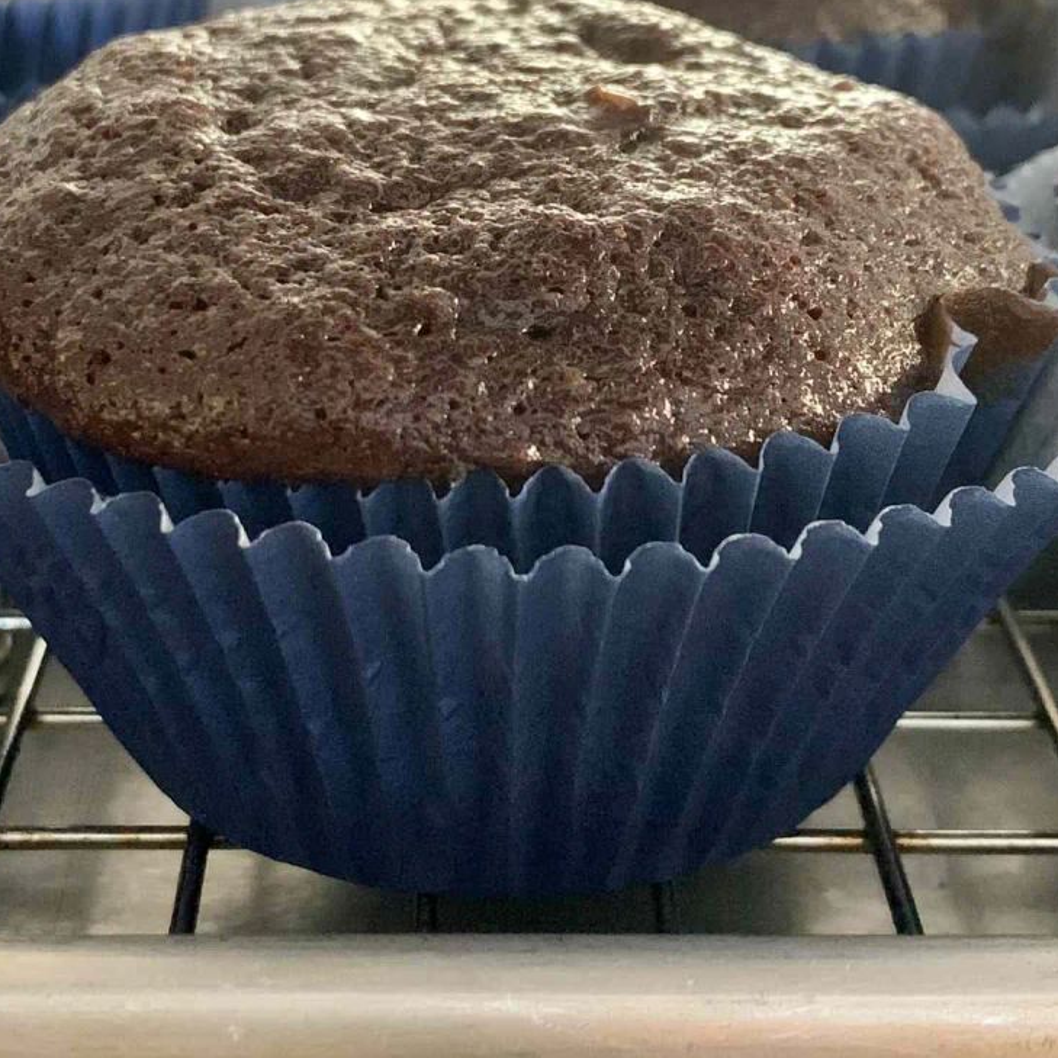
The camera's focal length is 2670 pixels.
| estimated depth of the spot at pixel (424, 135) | 17.0 cm |
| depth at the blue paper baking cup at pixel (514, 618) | 14.8 cm |
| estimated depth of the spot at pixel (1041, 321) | 16.4 cm |
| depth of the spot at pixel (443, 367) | 15.4 cm |
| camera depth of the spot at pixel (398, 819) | 16.0 cm |
